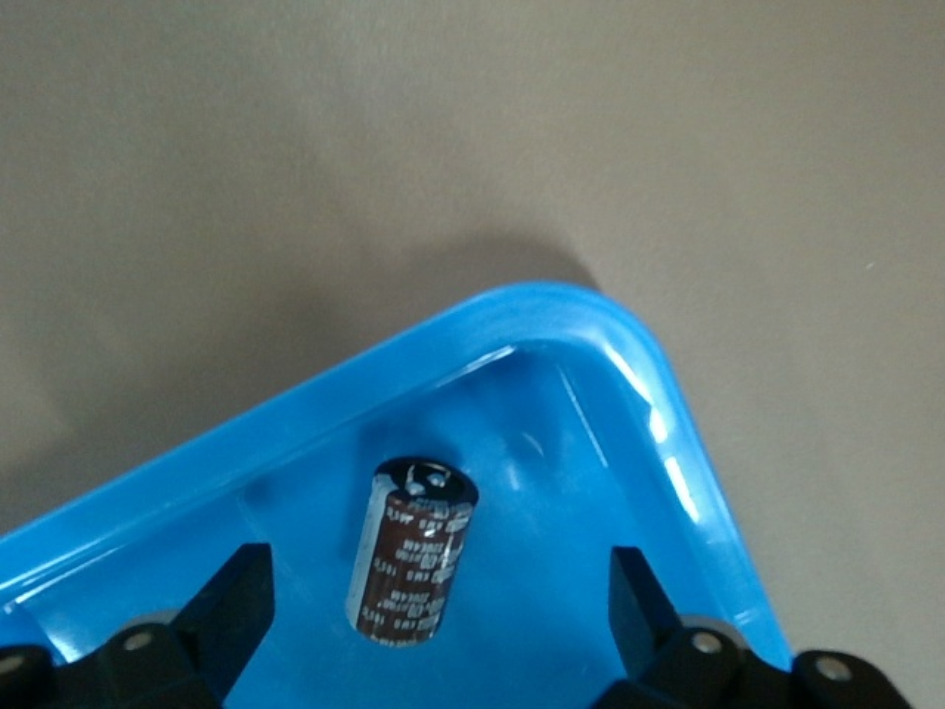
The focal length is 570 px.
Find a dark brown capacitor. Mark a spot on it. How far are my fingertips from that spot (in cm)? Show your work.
Where the fingertips would meet: at (441, 577), depth ≈ 16.4 cm
Dark brown capacitor: at (411, 553), depth ≈ 15.1 cm
Ahead = object depth - fingertip depth = 15.1 - 16.4 = -1.3 cm
Right of the fingertips ≈ -0.7 cm
Down from the fingertips ≈ -1.1 cm
Straight-line distance = √(ahead² + right² + down²) = √((-1.3)² + (-0.7)² + (-1.1)²) = 1.8 cm
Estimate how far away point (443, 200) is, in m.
0.157
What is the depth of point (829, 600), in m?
0.200
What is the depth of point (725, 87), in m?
0.152
